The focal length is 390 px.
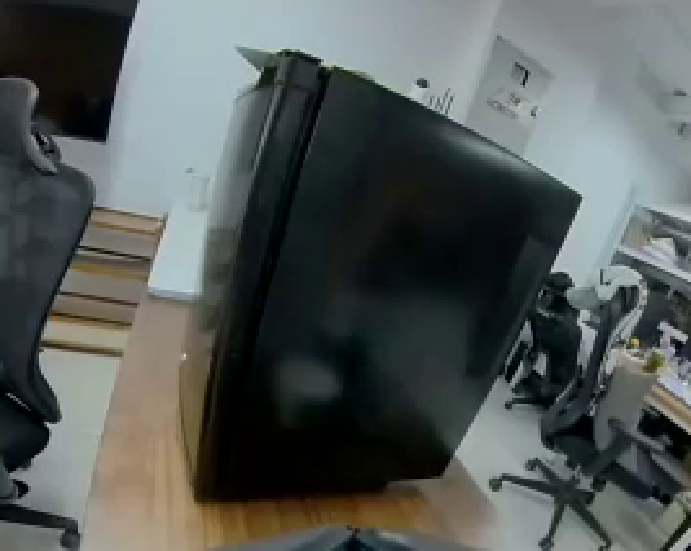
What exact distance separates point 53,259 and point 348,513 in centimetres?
72.0

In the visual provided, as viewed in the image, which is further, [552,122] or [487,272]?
[552,122]

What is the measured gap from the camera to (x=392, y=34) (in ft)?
6.29

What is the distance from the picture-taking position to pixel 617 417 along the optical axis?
1.31 meters

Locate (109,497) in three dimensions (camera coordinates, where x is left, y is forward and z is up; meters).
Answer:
(0.274, 0.361, -0.247)

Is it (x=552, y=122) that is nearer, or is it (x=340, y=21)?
(x=340, y=21)

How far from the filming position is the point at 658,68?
8.173 feet

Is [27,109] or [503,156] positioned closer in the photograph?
[503,156]

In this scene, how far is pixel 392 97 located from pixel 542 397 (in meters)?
2.73

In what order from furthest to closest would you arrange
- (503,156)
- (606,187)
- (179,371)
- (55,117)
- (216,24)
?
1. (606,187)
2. (216,24)
3. (55,117)
4. (179,371)
5. (503,156)

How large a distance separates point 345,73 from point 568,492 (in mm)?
1958

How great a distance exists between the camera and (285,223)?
1.070 ft

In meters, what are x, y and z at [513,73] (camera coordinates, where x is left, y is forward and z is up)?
(-0.922, 2.016, 1.149)

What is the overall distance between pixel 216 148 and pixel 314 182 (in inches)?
67.94

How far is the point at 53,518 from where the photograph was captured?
76.6 cm

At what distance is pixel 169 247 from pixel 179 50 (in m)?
1.08

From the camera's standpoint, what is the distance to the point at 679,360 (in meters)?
1.96

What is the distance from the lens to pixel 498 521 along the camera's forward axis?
0.51m

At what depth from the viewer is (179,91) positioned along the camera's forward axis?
170.9 cm

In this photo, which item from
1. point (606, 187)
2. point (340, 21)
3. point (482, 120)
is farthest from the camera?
point (606, 187)

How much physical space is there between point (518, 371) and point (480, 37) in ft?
7.70

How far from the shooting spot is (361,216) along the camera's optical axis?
0.35 metres

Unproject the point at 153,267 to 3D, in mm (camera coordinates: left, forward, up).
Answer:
(515, 1000, 31)
